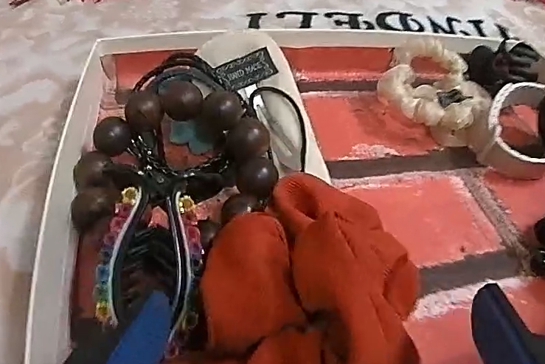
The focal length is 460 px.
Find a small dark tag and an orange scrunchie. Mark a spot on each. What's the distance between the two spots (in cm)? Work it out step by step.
Small dark tag: pixel (238, 74), depth ≈ 23.2 cm
Orange scrunchie: pixel (308, 291), depth ≈ 12.9 cm
Gap in the image plane ≈ 9.4 cm
Depth gap = 23.2 − 12.9 = 10.3 cm
Distance = √(gap in the image plane² + depth gap²) = √(9.4² + 10.3²) = 13.9 cm
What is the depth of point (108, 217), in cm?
17.7
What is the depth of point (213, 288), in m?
0.134
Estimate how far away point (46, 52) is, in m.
0.307
